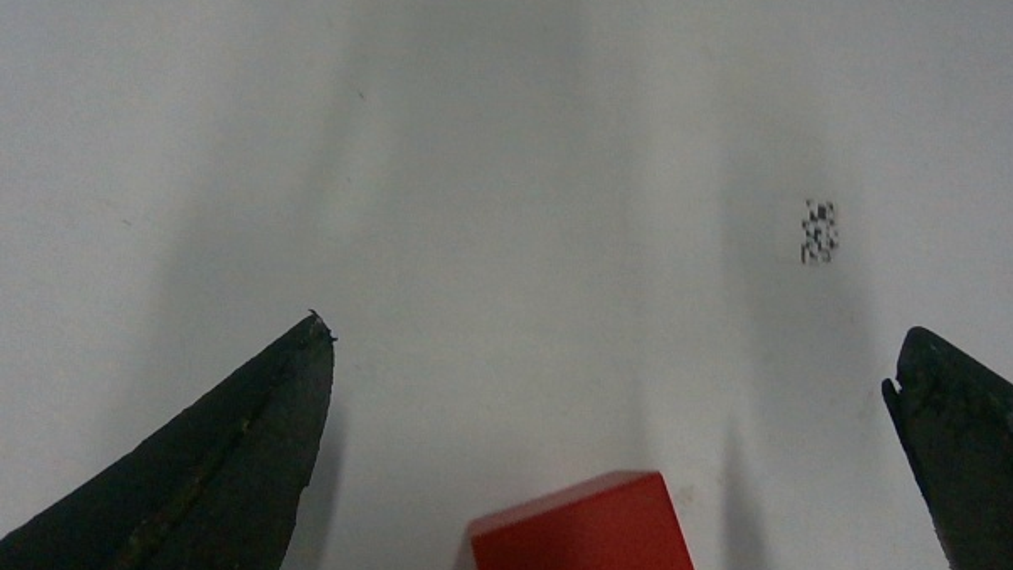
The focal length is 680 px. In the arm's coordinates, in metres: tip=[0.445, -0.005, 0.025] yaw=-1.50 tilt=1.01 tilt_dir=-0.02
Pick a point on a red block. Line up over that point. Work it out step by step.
Red block: at (584, 532)
Where the gripper would land: (557, 405)
Offset right in the picture ~ 0.002 m
Offset up in the picture ~ -0.025 m
Picture right, in the arm's axes = (cos(yaw), sin(yaw)) = (cos(-1.50), sin(-1.50)) = (0.071, -0.997)
Picture up, in the arm's axes = (-sin(yaw), cos(yaw)) = (0.997, 0.071)
Move = offset right * picture right + offset up * picture up = 0.002 * (0.071, -0.997) + (-0.025) * (0.997, 0.071) = (-0.025, -0.004) m
Goal = tip + move = (0.445, -0.005) + (-0.025, -0.004) = (0.420, -0.009) m
Length of the move = sqrt((-0.025)**2 + (-0.004)**2) = 0.025 m
Lined up before moving (within 0.02 m)? 0.025 >= 0.02, so no
